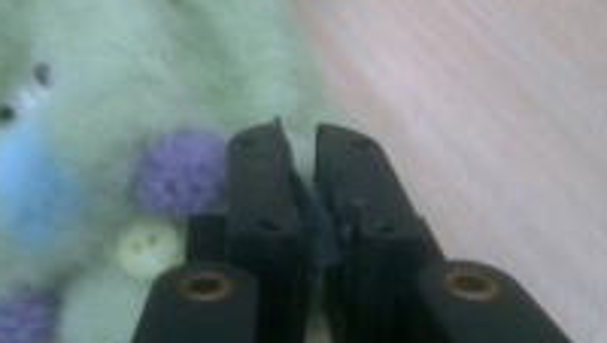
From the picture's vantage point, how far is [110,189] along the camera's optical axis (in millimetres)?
91

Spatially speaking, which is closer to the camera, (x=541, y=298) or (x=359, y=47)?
(x=541, y=298)

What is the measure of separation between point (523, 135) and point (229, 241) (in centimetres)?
9.3

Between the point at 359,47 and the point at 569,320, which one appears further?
the point at 359,47

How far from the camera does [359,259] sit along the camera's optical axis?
7.6cm

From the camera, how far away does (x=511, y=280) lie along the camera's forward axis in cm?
7.3

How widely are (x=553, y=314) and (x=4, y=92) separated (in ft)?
0.355

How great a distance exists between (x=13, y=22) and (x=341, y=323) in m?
0.069

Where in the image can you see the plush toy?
[95,119]

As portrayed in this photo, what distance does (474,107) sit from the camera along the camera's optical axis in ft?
0.494

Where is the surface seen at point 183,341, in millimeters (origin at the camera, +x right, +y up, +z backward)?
(-11, -15, -60)

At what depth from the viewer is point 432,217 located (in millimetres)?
143

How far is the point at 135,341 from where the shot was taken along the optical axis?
0.197ft

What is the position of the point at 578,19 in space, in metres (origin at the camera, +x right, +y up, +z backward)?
(0.062, 0.035, -0.155)

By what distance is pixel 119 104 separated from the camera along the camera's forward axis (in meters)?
0.090

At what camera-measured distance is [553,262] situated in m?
0.137

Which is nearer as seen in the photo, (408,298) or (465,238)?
(408,298)

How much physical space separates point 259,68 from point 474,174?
0.206 ft
